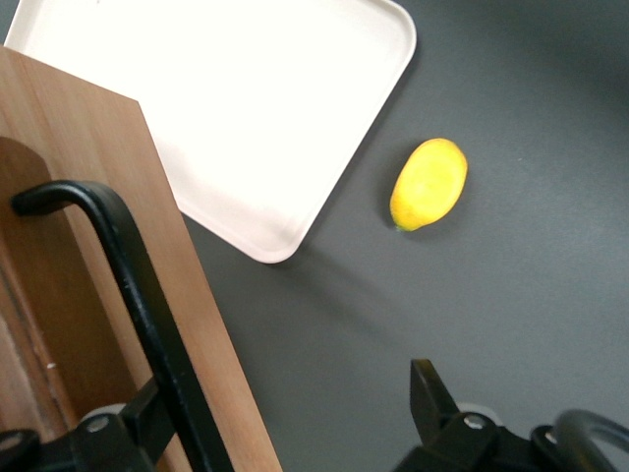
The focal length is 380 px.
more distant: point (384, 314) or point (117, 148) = point (384, 314)
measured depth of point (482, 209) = 35.3 centimetres
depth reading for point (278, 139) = 37.1 centimetres
